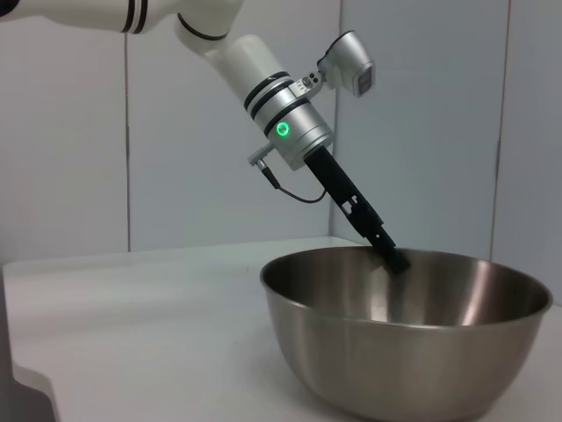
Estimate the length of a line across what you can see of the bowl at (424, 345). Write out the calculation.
Real size ≈ 17.9 cm
Opposite edges: (274, 327), (532, 344)
Size in pixels = √((532 - 274)² + (344 - 327)²) = 259 px
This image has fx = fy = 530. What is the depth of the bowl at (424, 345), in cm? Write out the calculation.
Distance = focal length × real size / size in pixels = 530 × 17.9 / 259 = 36.6 cm
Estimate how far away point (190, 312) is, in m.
0.60
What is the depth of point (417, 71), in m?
0.83
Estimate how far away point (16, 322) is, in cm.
55.3
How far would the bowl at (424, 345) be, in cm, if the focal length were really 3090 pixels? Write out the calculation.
Distance = focal length × real size / size in pixels = 3090 × 17.9 / 259 = 213.6 cm
